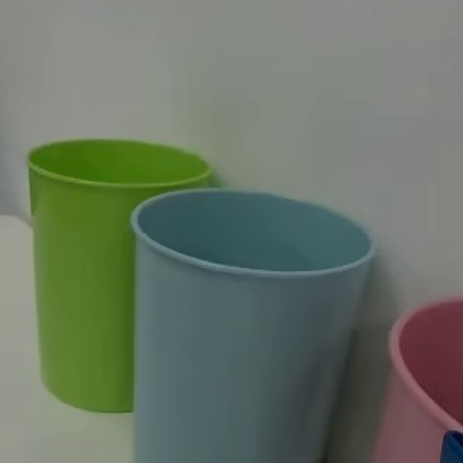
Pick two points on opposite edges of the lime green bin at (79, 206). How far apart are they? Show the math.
Physical size ≈ 26.2 cm
Edges: (119, 140), (119, 410)
Size in the image = 410 − 140 = 270 px
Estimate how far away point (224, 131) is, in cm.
54.7
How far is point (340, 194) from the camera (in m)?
0.455
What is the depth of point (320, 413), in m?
0.415
